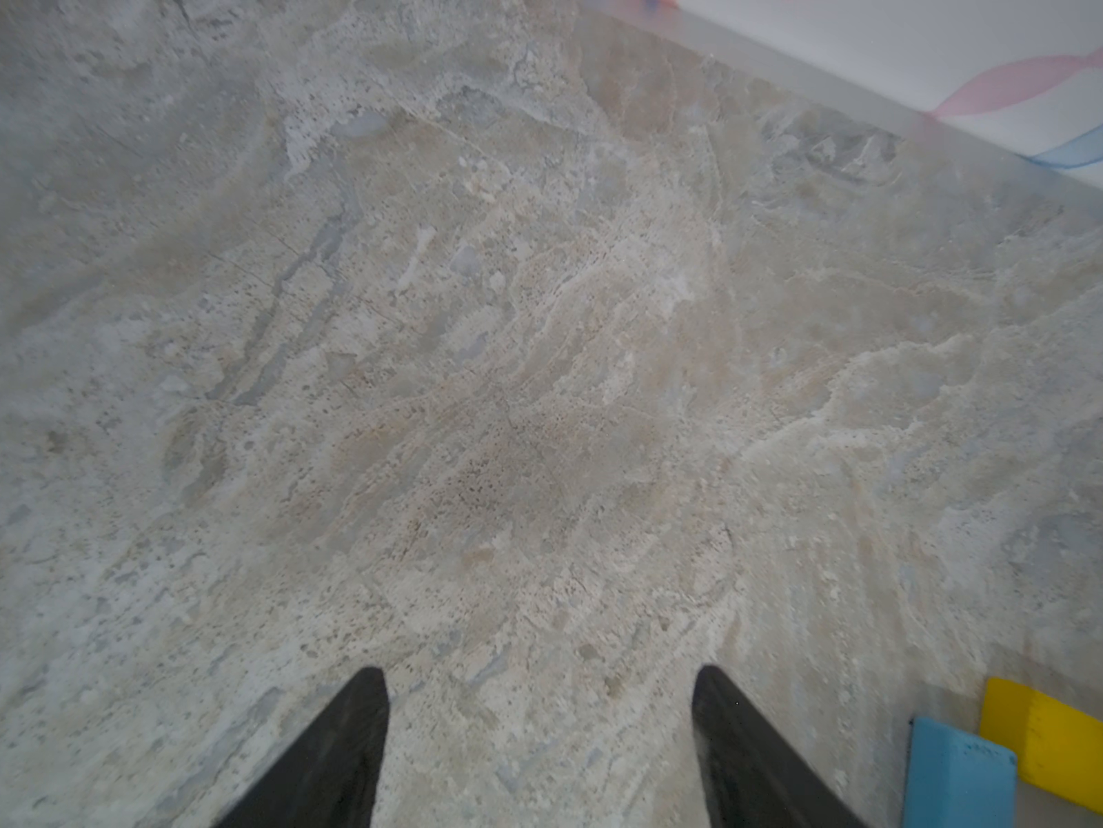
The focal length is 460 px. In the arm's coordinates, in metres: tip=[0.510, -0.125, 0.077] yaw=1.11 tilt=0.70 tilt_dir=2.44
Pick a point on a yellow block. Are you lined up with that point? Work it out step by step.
Yellow block: pixel (1081, 760)
Spot straight below the gripper: (507, 625)
Error right in the image: about 0.209 m
Error up in the image: about -0.050 m
Image right, in the arm's axes = (cos(yaw), sin(yaw)) = (cos(1.11), sin(1.11)) = (0.445, 0.896)
Image up, in the arm's axes = (-sin(yaw), cos(yaw)) = (-0.896, 0.445)
Move = error right * image right + error up * image up = 0.209 * (0.445, 0.896) + (-0.050) * (-0.896, 0.445) = (0.138, 0.165) m
Target = tip + move = (0.510, -0.125) + (0.138, 0.165) = (0.648, 0.040) m
Distance to move = sqrt(0.138^2 + 0.165^2) = 0.215 m
Lined up (within 0.02 m)? 0.215 >= 0.02, so no
